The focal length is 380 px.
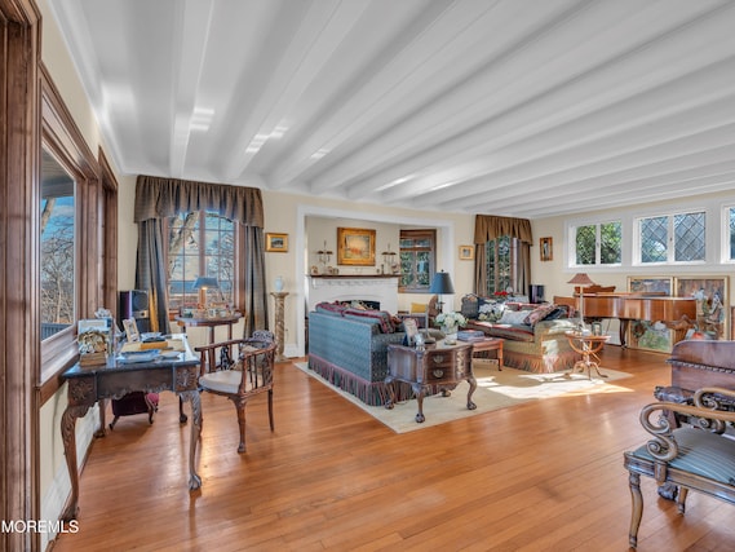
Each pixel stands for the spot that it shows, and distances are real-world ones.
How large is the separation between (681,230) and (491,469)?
6401 millimetres

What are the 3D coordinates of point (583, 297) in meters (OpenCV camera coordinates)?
(3.39, 0.34, 6.03)

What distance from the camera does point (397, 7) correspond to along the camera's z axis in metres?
2.09

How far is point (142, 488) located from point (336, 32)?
292 cm

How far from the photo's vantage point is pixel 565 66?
251cm

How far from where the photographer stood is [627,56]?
2.43 meters

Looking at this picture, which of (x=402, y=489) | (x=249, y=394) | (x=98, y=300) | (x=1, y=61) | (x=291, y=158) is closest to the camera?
(x=1, y=61)

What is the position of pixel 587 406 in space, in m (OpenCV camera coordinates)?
(2.18, 1.30, 3.82)

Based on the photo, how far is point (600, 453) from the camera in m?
2.80

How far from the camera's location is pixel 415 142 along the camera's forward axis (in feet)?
12.9

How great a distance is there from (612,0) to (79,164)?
3.55m

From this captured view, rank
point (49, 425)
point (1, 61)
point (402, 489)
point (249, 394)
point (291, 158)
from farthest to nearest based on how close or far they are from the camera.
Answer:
1. point (291, 158)
2. point (249, 394)
3. point (402, 489)
4. point (49, 425)
5. point (1, 61)

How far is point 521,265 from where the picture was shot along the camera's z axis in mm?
8779

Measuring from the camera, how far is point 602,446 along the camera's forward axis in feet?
9.55

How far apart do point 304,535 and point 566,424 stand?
2.52 metres

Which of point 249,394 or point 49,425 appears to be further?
point 249,394

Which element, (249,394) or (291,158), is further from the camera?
(291,158)

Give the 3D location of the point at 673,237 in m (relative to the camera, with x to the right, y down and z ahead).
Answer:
(5.28, -0.67, 6.64)

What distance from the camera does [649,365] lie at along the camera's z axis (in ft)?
18.7

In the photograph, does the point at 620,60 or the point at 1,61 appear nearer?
the point at 1,61

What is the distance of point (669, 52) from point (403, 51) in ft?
5.23

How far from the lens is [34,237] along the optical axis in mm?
1612

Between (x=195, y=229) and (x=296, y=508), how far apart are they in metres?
4.59
